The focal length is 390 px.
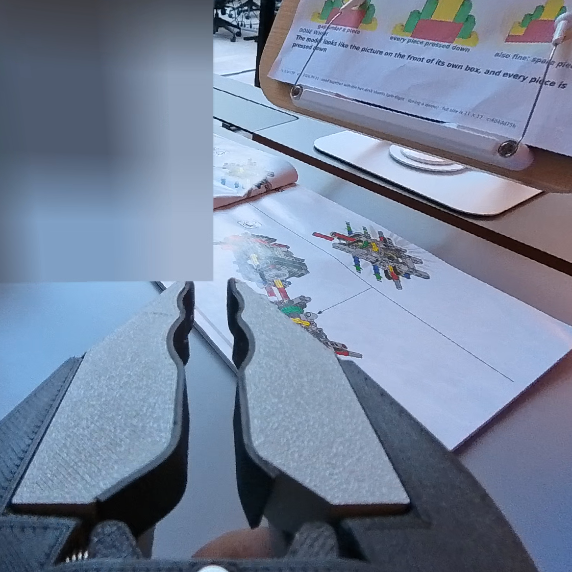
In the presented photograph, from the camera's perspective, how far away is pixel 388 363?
241 millimetres

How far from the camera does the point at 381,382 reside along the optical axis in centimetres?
22.9

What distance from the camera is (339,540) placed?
0.200 feet

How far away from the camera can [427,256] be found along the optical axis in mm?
336

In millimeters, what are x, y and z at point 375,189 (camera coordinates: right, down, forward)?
(84, -95, 440)

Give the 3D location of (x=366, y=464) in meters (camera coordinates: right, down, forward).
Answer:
(0.014, 0.032, 0.072)

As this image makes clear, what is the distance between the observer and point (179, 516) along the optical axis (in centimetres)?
15.5

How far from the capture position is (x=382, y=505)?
0.214ft

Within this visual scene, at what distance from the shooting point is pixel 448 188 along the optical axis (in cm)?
44.4

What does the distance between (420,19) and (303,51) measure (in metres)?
0.10

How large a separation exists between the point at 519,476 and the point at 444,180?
1.077 feet

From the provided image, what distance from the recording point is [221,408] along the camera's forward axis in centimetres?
20.1

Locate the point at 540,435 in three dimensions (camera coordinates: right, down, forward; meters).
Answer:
(0.124, 0.078, 0.221)

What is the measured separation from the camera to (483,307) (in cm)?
29.2
